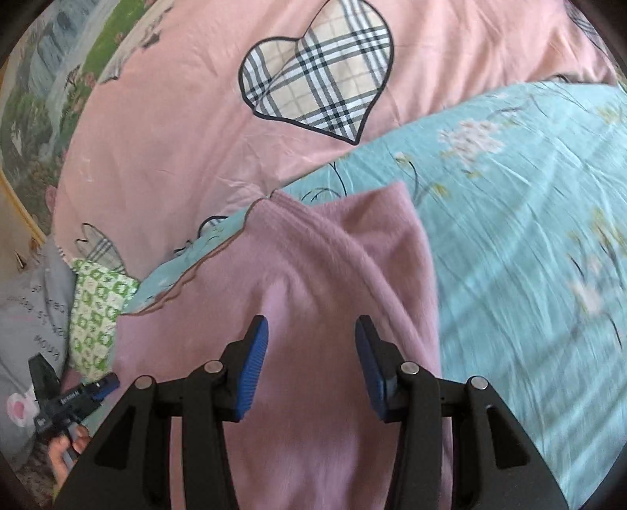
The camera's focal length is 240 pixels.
(1) Give the pixel coordinates of a plaid heart.
Solution: (317,73)
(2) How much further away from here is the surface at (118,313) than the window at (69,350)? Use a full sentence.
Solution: I can't see the window here.
(3) How far apart are the pink duvet at (174,129) and the surface at (394,188) in real space, point to point? Use a full sentence.
Solution: The real-world distance between the pink duvet at (174,129) and the surface at (394,188) is approximately 27 centimetres.
